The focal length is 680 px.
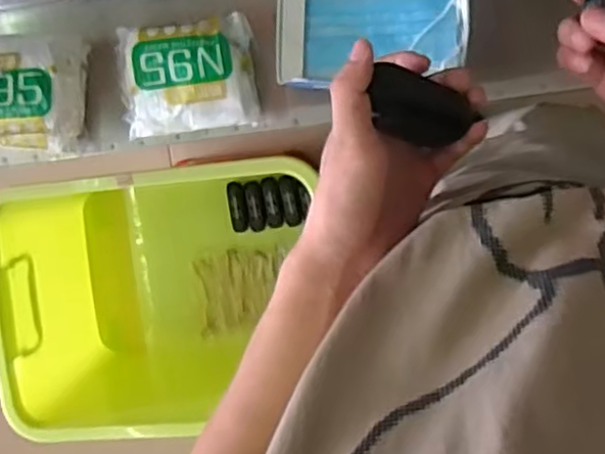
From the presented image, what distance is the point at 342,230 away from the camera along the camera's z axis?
40.3 centimetres

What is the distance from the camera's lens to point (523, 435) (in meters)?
0.27

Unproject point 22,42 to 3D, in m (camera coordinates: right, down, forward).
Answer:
(-0.291, -0.192, 0.678)

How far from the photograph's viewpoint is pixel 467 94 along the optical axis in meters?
0.43

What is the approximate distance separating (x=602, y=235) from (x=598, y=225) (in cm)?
1.2

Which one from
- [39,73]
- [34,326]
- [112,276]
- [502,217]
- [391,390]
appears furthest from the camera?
[112,276]

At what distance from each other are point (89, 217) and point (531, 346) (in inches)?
42.44

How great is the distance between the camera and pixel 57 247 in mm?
1156

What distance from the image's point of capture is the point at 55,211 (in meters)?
1.16

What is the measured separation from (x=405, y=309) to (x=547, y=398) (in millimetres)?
96

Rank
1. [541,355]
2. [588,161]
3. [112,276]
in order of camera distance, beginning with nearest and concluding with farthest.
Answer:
[541,355] < [588,161] < [112,276]

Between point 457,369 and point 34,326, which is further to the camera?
point 34,326

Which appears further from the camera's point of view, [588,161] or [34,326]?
[34,326]

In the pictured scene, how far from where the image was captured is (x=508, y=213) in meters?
0.39

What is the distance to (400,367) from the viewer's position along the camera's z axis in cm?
34.1

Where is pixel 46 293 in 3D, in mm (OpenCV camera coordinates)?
(-422, 108, 1114)

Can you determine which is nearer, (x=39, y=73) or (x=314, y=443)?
(x=314, y=443)

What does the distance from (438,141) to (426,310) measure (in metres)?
0.14

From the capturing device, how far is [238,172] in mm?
1202

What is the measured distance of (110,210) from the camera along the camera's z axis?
4.334 ft

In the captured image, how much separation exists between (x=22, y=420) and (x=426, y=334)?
0.86 m

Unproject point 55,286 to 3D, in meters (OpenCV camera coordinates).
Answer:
(-0.417, 0.099, 1.141)

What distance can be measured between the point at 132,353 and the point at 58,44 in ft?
2.60
